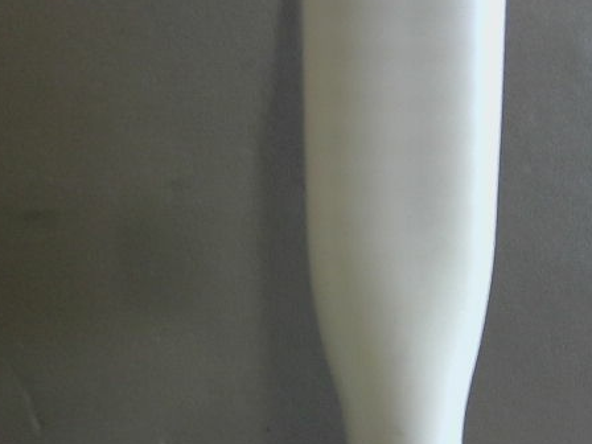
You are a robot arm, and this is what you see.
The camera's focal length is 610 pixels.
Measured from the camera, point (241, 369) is 0.222 meters away.
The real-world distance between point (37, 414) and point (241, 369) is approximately 0.072 meters.
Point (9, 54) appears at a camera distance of 0.215 meters.
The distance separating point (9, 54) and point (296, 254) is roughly 0.120 meters.
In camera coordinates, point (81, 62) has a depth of 0.215 meters.
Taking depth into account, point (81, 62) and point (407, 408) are 0.166 meters apart.
